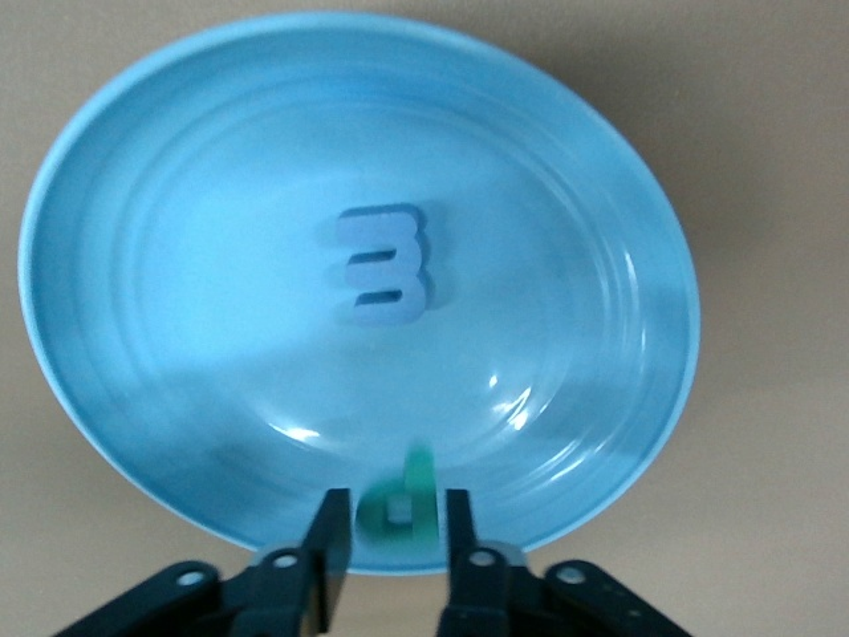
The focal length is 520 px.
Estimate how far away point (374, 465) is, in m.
0.20
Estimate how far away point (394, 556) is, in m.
0.17
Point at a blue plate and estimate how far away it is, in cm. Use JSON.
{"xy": [337, 248], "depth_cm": 15.5}
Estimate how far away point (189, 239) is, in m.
0.15
